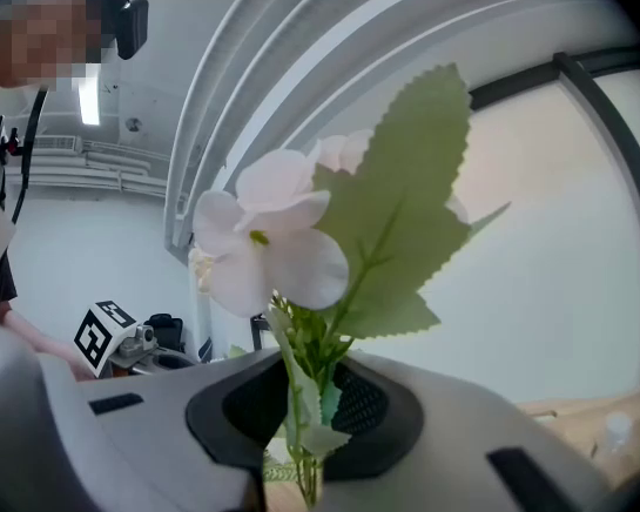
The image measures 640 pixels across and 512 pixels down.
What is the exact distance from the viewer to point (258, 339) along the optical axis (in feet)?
5.117

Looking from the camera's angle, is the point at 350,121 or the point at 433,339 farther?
the point at 350,121

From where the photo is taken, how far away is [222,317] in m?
1.591

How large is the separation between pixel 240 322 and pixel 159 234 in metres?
1.816

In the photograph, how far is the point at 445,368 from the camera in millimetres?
543

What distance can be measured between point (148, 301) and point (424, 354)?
2.806 meters

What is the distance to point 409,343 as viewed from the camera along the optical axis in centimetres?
63.0

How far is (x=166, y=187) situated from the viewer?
1827mm

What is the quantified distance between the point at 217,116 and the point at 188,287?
2209 mm

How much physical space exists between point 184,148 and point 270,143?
514 mm

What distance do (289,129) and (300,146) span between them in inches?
7.61

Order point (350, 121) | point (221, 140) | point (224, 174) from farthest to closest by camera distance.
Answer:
point (224, 174)
point (221, 140)
point (350, 121)

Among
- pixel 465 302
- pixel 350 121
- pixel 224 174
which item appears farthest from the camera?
pixel 224 174

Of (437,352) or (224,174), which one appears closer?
(437,352)

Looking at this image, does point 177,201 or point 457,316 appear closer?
point 457,316

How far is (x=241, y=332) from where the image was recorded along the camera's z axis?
4.952 feet

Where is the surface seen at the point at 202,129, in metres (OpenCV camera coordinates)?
(-1.418, -1.601, 1.669)

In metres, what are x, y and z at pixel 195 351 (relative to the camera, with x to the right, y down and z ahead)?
(-1.614, 1.260, 1.816)

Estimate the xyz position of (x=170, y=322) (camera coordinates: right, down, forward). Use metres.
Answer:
(-1.855, 0.829, 1.694)

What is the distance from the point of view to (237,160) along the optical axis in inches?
41.07

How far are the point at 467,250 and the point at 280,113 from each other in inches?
41.64

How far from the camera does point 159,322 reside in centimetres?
161.4

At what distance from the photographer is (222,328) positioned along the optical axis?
1.593 m
